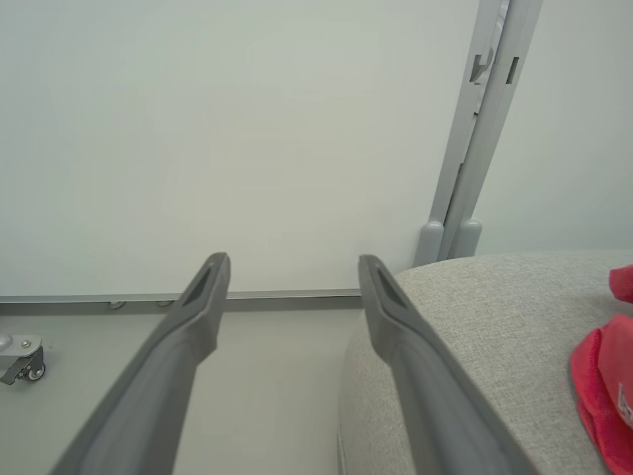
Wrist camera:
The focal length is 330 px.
(1) The pale wall located at <189, 132> is how far from the sofa located at <486, 316>, in millimetres? Number only.
Solution: 439
(2) What is the distance between the camera and the sofa located at <486, 316>, in millimetres? Number only.
Solution: 262
(3) The spot at <562, 51> is how far from the spot at <392, 416>, in millimetres? Number only.
Solution: 527
(4) Tell me the distance from the camera to the pale wall located at <189, 132>. [millimetres] Number only.
Solution: 467
